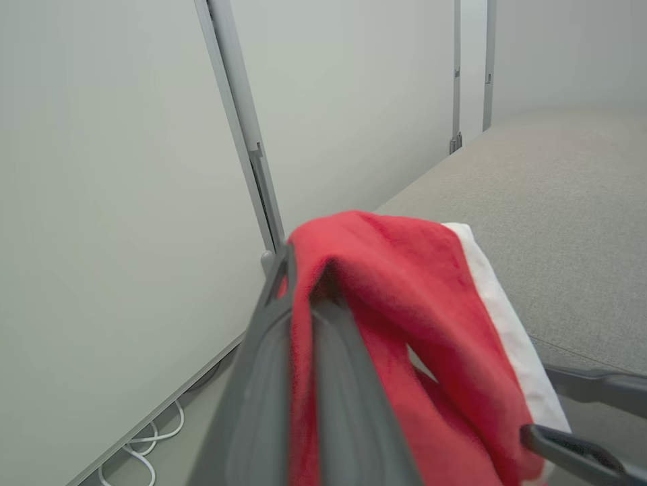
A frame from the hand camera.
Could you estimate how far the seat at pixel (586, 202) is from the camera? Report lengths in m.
approx. 0.529 m
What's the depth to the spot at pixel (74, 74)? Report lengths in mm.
approx. 459 mm
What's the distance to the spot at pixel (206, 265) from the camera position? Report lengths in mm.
approx. 713 mm
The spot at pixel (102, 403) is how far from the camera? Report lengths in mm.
approx. 599 mm
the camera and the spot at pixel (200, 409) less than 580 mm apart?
no
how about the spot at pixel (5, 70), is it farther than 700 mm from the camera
no
